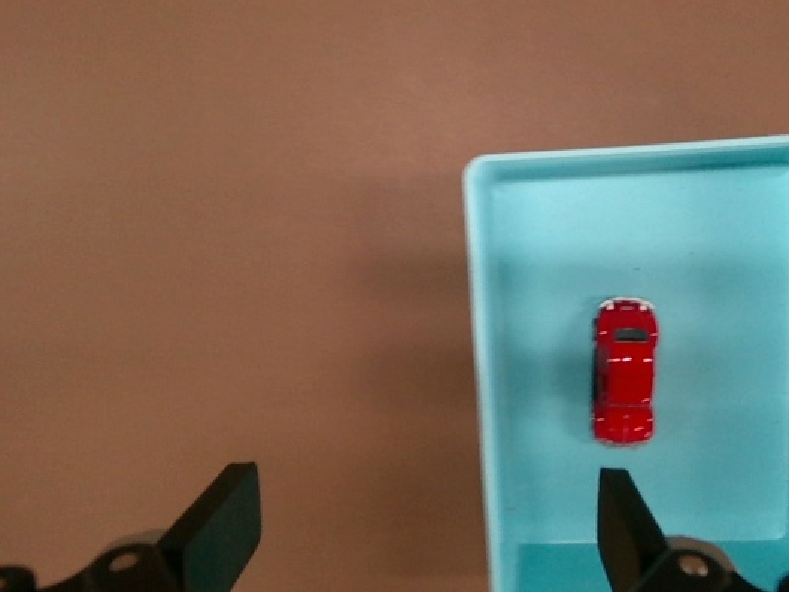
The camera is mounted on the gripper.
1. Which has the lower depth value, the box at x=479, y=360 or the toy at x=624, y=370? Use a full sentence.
From the camera's viewpoint, the closer of the box at x=479, y=360 and the toy at x=624, y=370 is the box.
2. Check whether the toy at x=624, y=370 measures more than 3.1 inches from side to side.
no
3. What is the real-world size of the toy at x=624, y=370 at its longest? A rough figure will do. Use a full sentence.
Measured along its longest side, the toy at x=624, y=370 is about 11 centimeters.
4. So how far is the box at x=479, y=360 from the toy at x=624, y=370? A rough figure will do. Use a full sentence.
The distance of the box at x=479, y=360 from the toy at x=624, y=370 is about 12 centimeters.
